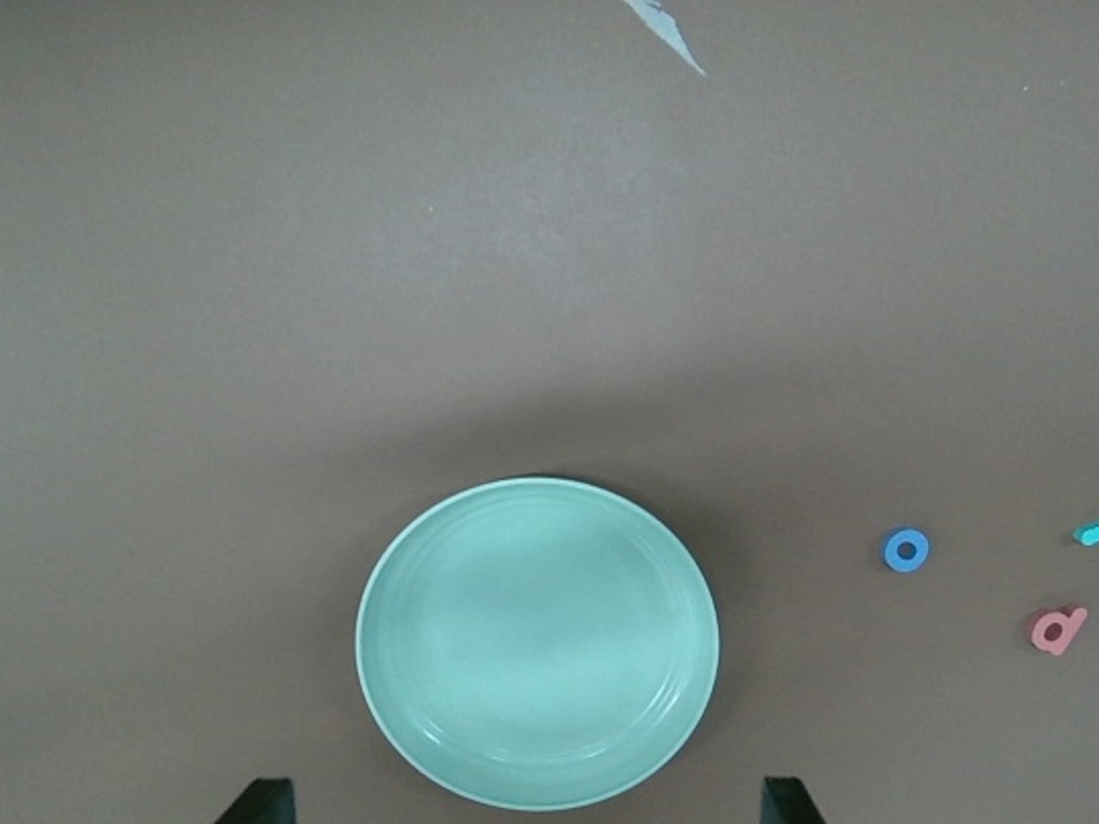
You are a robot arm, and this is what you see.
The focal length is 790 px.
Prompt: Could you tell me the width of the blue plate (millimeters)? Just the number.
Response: 197

